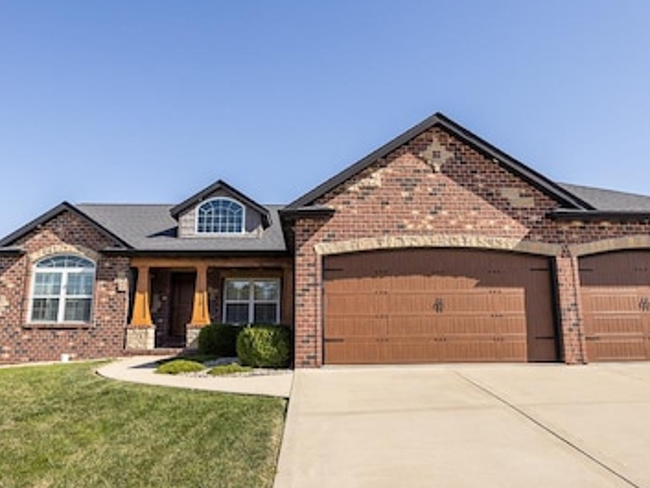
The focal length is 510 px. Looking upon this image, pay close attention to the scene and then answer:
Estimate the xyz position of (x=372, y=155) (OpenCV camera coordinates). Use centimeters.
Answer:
(120, -219, 1239)

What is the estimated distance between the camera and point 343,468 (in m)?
5.09

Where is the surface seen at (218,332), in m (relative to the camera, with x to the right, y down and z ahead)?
(-3.13, 2.59, 15.10)

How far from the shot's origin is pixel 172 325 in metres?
19.5

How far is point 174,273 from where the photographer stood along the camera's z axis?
1967cm

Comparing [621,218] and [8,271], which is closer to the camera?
[621,218]

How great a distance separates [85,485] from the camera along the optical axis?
4.87 meters

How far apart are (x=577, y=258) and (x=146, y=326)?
13733 millimetres

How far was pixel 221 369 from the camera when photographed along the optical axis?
11446 millimetres

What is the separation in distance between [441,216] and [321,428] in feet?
23.4

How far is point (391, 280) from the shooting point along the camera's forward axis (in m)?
12.2

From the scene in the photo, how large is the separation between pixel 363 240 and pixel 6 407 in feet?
25.0

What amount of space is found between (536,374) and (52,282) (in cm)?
1615

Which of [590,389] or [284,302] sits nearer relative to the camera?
[590,389]

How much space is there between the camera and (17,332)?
1776cm

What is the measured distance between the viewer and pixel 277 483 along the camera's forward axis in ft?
15.7

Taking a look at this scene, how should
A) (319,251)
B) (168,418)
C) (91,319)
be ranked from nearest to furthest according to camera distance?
(168,418) < (319,251) < (91,319)

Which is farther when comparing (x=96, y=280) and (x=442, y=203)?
(x=96, y=280)

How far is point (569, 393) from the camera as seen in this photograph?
328 inches

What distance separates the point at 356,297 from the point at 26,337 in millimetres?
12522

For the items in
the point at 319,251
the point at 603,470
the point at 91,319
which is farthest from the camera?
the point at 91,319

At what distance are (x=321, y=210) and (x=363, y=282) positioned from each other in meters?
2.00

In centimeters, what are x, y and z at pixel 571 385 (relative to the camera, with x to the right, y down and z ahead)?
(437, 250, 896)
